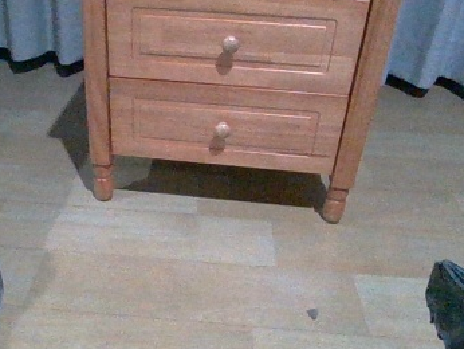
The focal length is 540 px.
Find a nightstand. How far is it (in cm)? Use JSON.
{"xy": [240, 14], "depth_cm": 75.0}
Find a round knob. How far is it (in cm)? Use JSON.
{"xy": [232, 43], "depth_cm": 76.6}
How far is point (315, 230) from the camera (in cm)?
92.1
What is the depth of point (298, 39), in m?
0.757
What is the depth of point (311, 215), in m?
0.958
